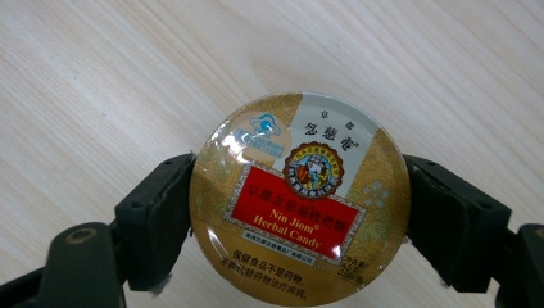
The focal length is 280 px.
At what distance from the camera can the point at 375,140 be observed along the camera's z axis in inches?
2.91

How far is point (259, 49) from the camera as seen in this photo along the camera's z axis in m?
0.154

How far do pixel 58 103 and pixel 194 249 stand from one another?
11.1 cm

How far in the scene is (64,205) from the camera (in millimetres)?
154

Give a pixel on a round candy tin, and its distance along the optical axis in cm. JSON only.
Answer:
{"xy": [299, 198], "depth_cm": 7.6}

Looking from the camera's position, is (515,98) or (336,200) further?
(515,98)

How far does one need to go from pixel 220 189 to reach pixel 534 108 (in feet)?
0.602

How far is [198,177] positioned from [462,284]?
0.071 meters

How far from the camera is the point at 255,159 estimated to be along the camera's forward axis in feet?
0.246

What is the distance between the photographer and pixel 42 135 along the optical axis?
154 mm

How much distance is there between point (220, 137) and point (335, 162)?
32 millimetres

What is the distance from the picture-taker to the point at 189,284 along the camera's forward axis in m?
0.156

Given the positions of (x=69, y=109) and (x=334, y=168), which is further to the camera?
(x=69, y=109)

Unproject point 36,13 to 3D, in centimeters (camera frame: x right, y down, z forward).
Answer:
(-13.0, -7.8, 15.3)

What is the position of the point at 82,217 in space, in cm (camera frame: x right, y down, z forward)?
(-10.5, 3.6, 15.4)

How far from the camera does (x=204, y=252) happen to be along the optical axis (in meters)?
0.079

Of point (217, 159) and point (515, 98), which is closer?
point (217, 159)

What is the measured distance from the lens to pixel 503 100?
15.5cm
